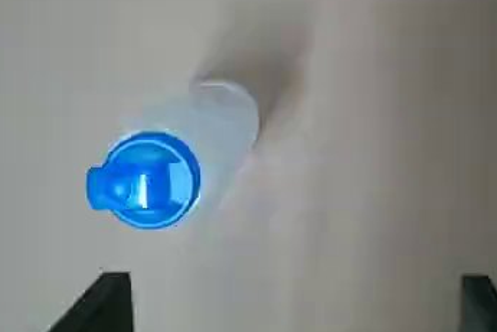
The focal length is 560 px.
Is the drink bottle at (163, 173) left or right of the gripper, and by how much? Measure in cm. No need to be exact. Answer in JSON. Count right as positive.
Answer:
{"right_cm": -10}
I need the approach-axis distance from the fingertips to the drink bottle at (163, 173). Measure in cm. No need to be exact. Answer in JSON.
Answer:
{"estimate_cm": 20}
